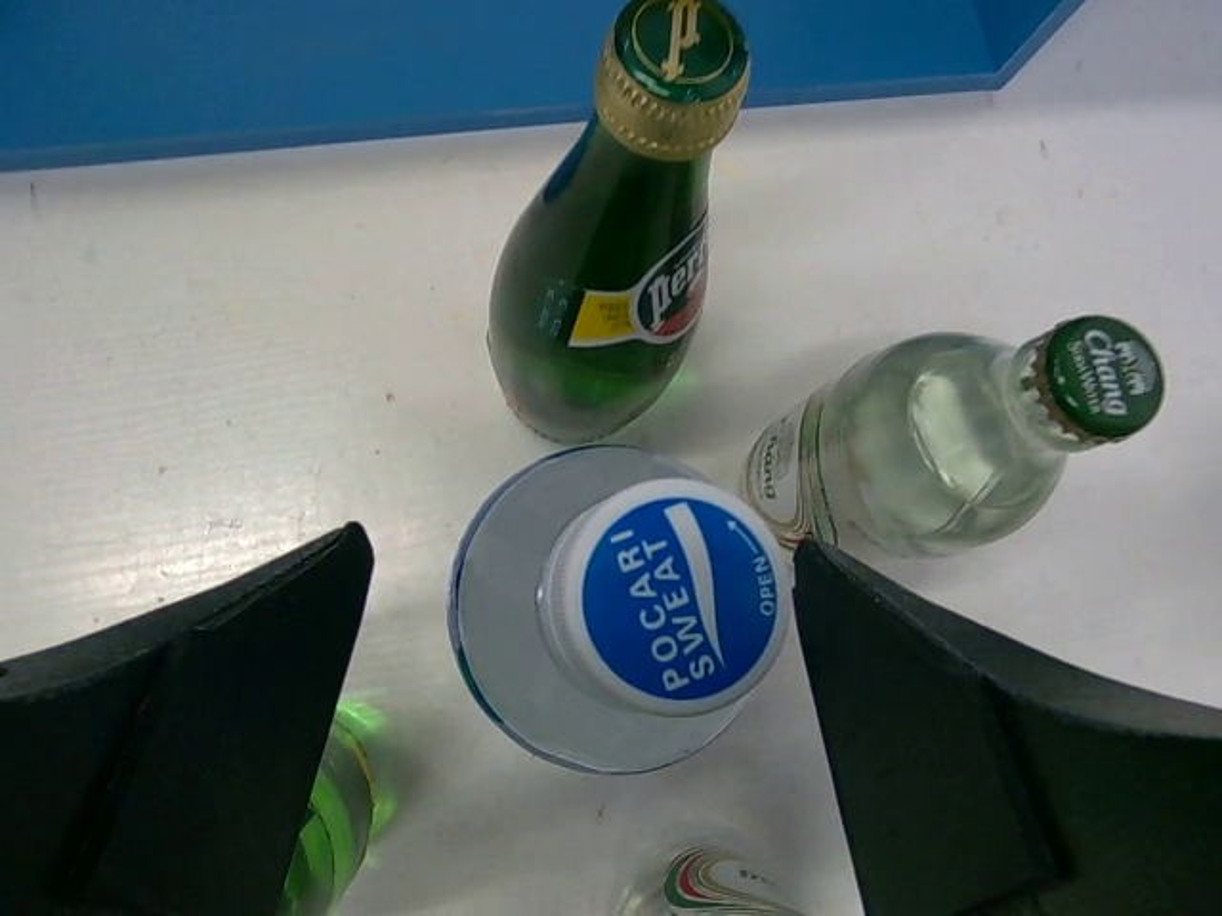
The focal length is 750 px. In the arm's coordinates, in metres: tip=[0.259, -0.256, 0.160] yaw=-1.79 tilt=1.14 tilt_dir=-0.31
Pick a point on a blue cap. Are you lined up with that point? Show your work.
Blue cap: pixel (663, 596)
Where the gripper would land if lowered straight down: (578, 551)
Gap right in the image ≈ 0.002 m
Gap up in the image ≈ -0.013 m
Image right, in the arm's axes = (cos(yaw), sin(yaw)) = (cos(-1.79), sin(-1.79)) = (-0.217, -0.976)
Image up, in the arm's axes = (-sin(yaw), cos(yaw)) = (0.976, -0.217)
Move = gap right × image right + gap up × image up = 0.002 × (-0.217, -0.976) + (-0.013) × (0.976, -0.217) = (-0.013, 0.001) m
Target = tip + move = (0.259, -0.256) + (-0.013, 0.001) = (0.246, -0.255) m
Distance to move = √((-0.013)² + 0.001²) = 0.013 m
Lined up (within 0.02 m)? 0.013 < 0.02, so yes
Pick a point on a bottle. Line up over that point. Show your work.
Bottle: pixel (600, 277)
Where the gripper would land if lowered straight down: (578, 551)
Gap right in the image ≈ 0.007 m
Gap up in the image ≈ 0.071 m
Image right, in the arm's axes = (cos(yaw), sin(yaw)) = (cos(-1.79), sin(-1.79)) = (-0.217, -0.976)
Image up, in the arm's axes = (-sin(yaw), cos(yaw)) = (0.976, -0.217)
Move = gap right × image right + gap up × image up = 0.007 × (-0.217, -0.976) + 0.071 × (0.976, -0.217) = (0.068, -0.022) m
Target = tip + move = (0.259, -0.256) + (0.068, -0.022) = (0.327, -0.278) m
Distance to move = √(0.068² + (-0.022)²) = 0.071 m
Lined up already (within 0.02 m)? 0.071 ≥ 0.02, so no
